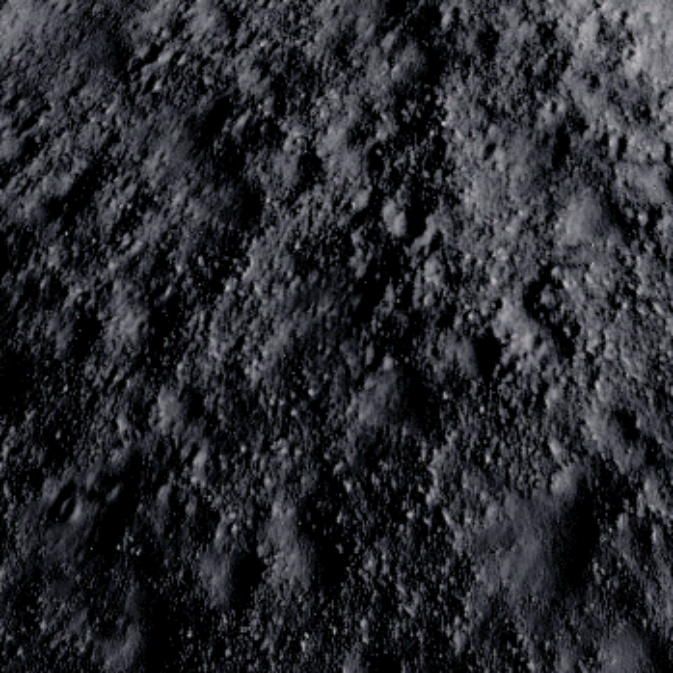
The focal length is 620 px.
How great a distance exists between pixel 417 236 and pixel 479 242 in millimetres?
949

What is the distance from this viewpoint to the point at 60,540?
8.97 metres

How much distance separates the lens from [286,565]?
27.5 ft

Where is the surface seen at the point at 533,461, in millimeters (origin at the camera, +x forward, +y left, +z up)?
(8158, -2577, -1561)

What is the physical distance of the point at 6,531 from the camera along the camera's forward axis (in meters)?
9.13

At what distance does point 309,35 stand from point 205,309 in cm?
539

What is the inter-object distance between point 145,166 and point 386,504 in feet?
21.4

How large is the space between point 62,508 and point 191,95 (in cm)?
661

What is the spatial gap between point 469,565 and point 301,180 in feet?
19.7

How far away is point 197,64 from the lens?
422 inches

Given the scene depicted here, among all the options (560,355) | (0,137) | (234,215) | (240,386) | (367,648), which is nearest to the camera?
(367,648)

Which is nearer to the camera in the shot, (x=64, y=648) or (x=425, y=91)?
(x=64, y=648)

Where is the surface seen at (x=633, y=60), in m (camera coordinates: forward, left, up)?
(9.79, -5.28, 4.87)

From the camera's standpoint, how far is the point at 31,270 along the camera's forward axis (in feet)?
33.0

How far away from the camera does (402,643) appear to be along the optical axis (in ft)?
25.9

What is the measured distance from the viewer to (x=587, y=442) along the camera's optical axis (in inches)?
320

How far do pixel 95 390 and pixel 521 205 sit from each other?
683 centimetres

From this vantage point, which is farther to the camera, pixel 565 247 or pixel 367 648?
pixel 565 247

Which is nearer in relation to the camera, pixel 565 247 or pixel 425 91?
pixel 565 247

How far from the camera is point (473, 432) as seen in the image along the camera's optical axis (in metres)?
8.37

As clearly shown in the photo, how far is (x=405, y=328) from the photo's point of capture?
8.90 meters

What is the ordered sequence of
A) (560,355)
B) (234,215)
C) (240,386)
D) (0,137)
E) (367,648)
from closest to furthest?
(367,648) < (560,355) < (240,386) < (234,215) < (0,137)

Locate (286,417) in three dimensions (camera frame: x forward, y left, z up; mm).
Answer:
(8849, 628, -1017)
